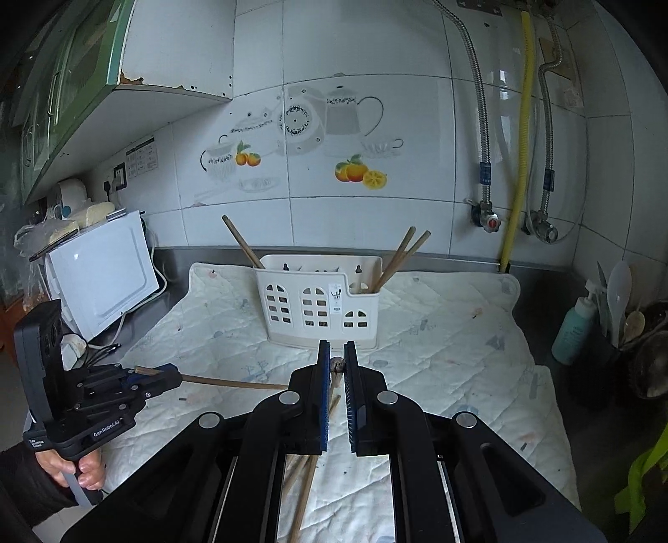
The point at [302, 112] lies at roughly seventeen inches from the camera.
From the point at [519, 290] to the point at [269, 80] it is twenty-seven inches.
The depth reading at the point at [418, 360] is fifteen inches.
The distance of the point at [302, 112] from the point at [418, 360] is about twenty inches.
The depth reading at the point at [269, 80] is sixteen inches.
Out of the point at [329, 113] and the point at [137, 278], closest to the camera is the point at [329, 113].
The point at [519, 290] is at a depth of seventeen inches.
